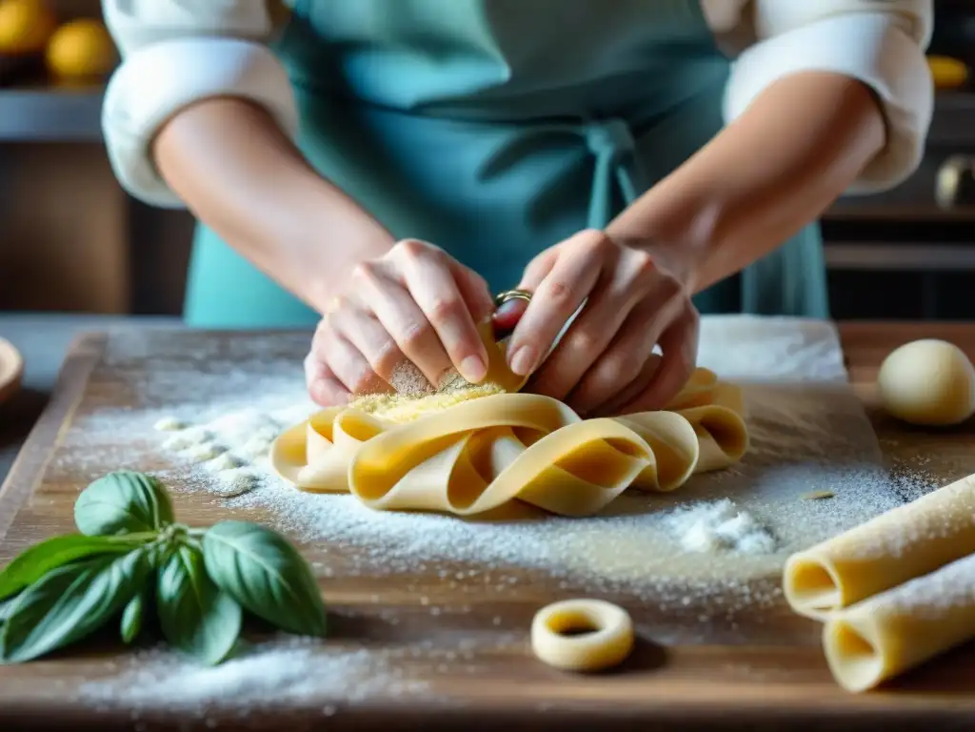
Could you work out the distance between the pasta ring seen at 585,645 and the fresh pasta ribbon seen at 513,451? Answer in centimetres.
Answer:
Approximately 17.4 centimetres.
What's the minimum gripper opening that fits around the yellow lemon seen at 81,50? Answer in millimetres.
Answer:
Approximately 68 millimetres.
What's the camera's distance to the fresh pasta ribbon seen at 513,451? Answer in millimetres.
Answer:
Approximately 907 millimetres.
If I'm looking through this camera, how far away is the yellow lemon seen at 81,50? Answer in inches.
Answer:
Approximately 72.8 inches.
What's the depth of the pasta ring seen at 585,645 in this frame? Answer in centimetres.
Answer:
Approximately 75.0 centimetres.
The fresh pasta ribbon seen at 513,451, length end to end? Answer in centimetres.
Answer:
Approximately 23.0 centimetres.
